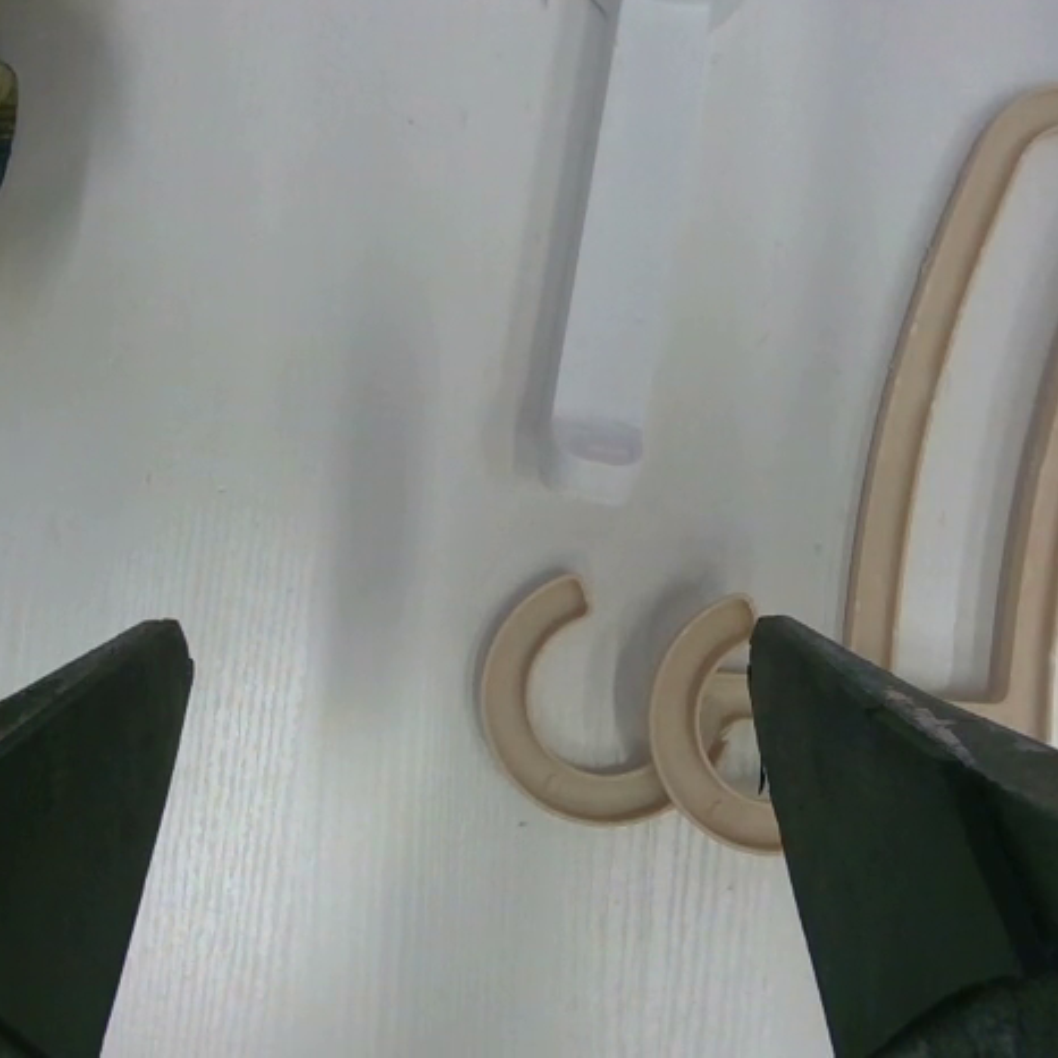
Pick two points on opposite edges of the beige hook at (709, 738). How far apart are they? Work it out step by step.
Real size ≈ 6.9 cm
Edge pixels: (696, 618), (720, 841)
Apparent size = √((720 - 696)² + (841 - 618)²) = 224 px
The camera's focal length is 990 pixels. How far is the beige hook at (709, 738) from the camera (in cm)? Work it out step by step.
Distance from the camera = focal length × real size / apparent size = 990 × 6.9 / 224 = 30.5 cm
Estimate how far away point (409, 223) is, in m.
0.31
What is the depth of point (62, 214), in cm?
30.4
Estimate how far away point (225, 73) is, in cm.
31.1
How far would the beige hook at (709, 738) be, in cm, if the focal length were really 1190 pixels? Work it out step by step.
Distance from the camera = focal length × real size / apparent size = 1190 × 6.9 / 224 = 36.7 cm
